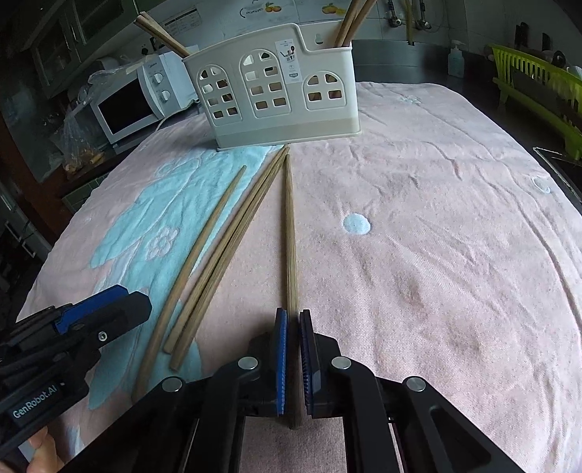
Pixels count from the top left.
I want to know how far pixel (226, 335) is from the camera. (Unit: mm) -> 132 mm
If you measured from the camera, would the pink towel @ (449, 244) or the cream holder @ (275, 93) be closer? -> The pink towel
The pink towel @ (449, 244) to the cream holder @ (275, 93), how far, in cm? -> 22.9 cm
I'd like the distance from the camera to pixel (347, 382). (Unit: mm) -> 68 mm
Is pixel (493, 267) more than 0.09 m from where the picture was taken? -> Yes
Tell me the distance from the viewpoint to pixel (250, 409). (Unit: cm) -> 6.2 cm
